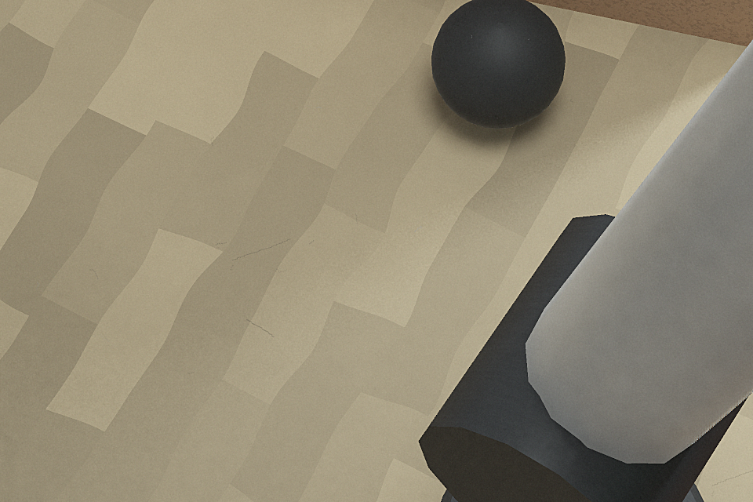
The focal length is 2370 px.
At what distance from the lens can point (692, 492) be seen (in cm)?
92.0

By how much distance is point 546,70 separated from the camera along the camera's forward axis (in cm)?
99.6

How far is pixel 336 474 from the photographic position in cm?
96.3

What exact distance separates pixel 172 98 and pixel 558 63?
0.173 m

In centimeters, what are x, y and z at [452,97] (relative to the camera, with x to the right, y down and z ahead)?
(3.2, -6.5, 100.5)

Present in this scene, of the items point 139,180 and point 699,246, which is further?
point 139,180

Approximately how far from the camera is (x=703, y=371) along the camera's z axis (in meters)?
0.651

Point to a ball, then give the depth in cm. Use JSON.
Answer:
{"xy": [498, 62], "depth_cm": 98.9}

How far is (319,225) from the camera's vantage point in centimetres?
101.6

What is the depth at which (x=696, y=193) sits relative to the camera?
586 millimetres

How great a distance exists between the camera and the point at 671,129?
1034 mm

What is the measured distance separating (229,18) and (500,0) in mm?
134

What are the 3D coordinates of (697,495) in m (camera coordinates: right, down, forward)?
(0.125, 0.095, 0.921)

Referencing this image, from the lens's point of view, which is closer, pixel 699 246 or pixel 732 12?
pixel 699 246

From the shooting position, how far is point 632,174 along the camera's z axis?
1.024m

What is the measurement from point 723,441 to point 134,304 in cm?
25.3

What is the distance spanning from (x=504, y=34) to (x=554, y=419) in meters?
0.290

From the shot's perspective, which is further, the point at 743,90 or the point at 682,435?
the point at 682,435
